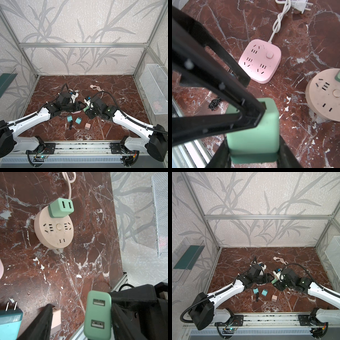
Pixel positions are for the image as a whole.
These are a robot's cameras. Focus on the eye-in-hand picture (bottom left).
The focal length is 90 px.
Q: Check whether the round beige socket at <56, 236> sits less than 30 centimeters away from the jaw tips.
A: yep
